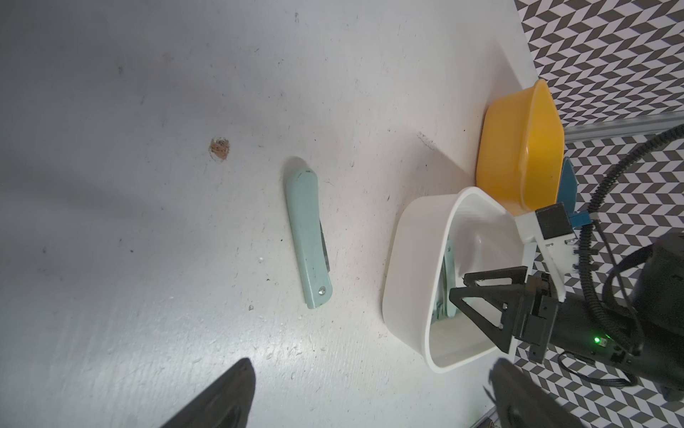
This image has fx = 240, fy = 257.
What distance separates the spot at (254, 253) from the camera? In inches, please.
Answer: Somewhere near 6.4 in.
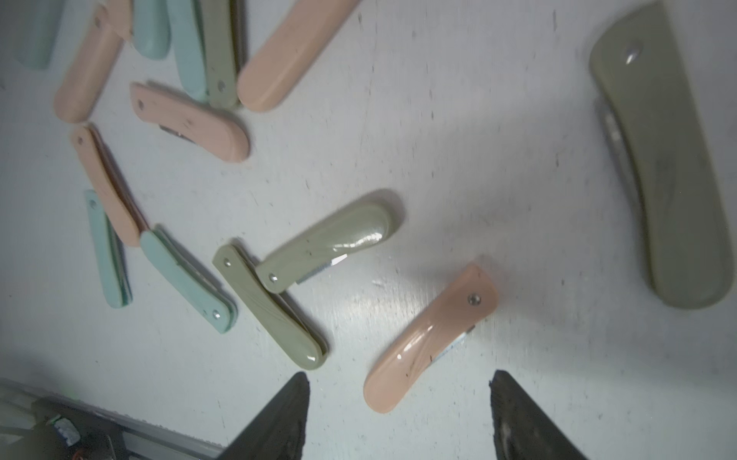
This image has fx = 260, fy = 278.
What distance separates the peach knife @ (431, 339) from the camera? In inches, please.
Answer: Somewhere near 4.9 in.
